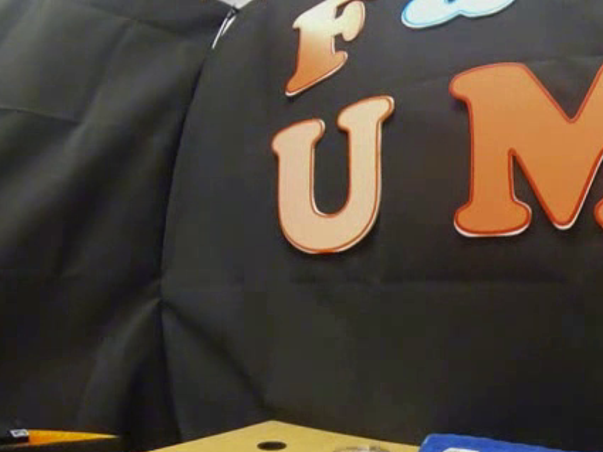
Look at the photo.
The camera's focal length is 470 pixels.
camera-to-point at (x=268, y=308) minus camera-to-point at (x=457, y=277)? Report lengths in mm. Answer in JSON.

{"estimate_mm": 257}

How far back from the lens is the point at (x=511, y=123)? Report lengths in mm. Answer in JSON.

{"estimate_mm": 580}

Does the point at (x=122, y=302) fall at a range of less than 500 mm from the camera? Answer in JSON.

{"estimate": false}

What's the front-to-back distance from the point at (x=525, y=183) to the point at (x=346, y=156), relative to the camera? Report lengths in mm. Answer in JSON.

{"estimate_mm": 224}

